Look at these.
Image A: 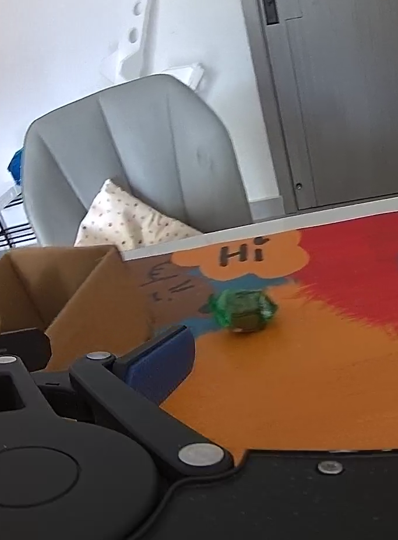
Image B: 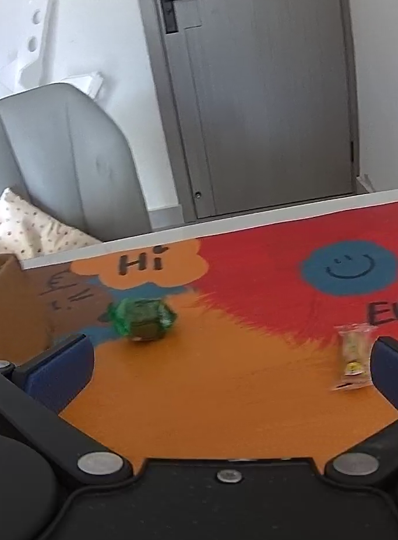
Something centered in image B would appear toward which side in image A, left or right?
right
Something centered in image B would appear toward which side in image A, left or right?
right
